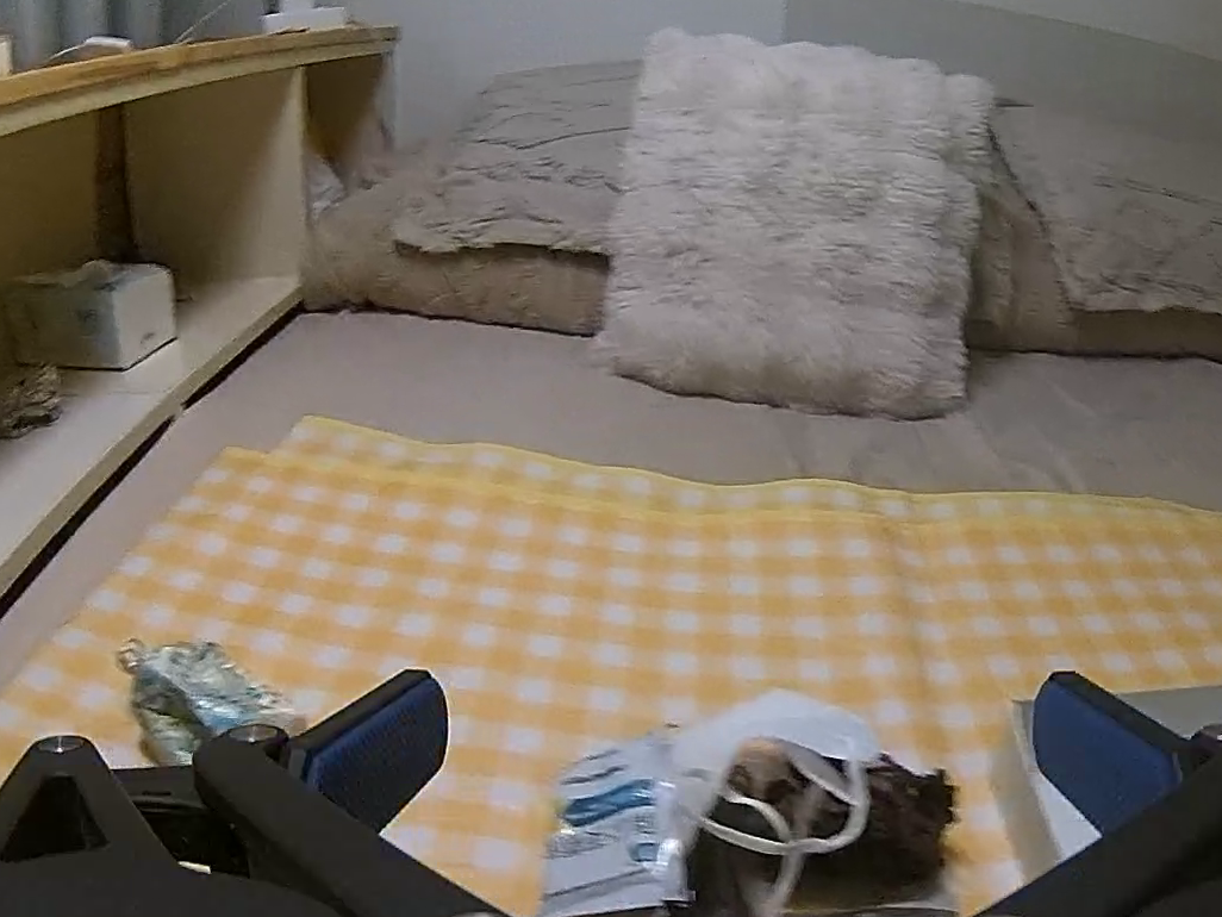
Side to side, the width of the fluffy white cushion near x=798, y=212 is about 34.9 centimetres.
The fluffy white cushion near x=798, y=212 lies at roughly 79.2 centimetres from the camera.
